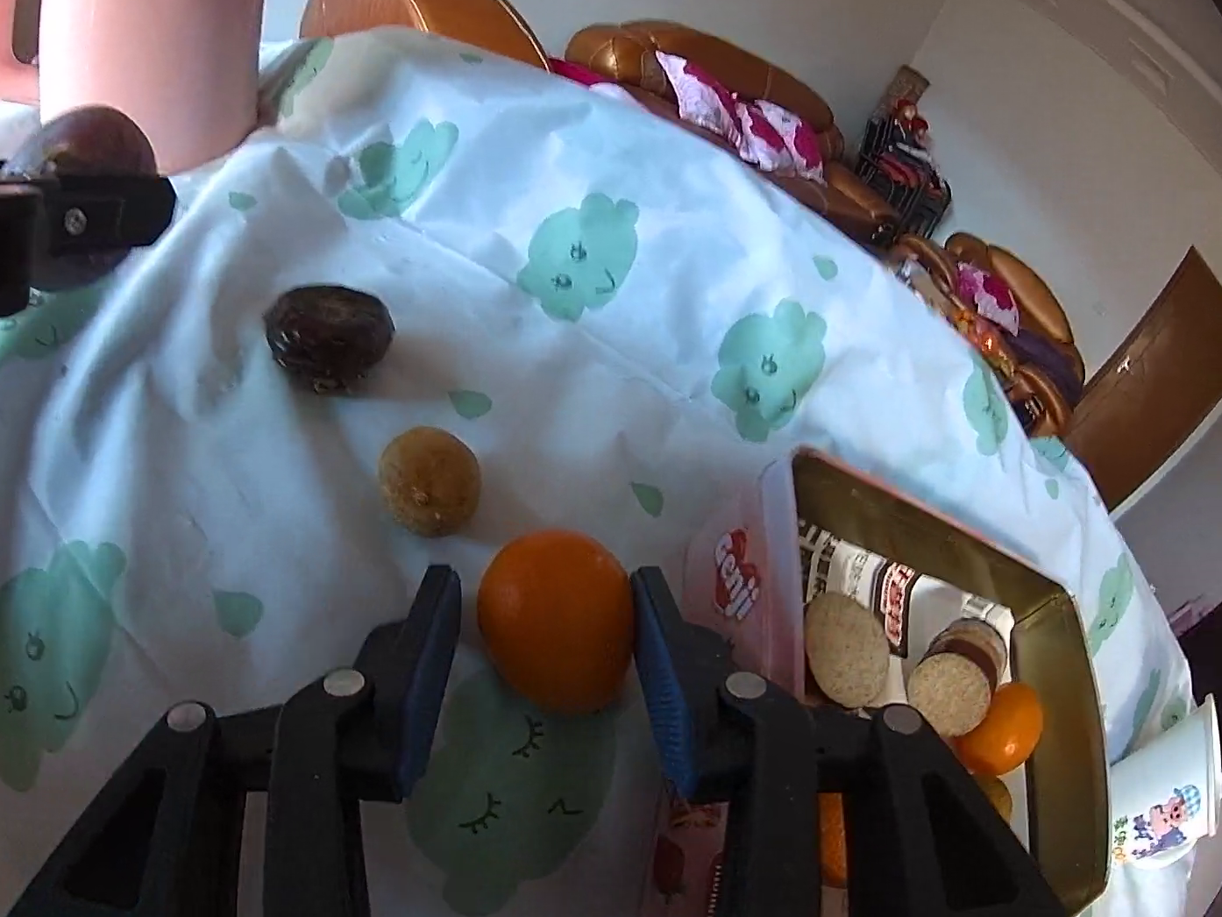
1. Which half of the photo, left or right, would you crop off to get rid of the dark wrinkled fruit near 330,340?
left
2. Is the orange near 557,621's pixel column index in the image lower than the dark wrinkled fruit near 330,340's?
no
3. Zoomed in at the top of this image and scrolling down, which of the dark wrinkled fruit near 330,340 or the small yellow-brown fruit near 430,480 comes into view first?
the dark wrinkled fruit
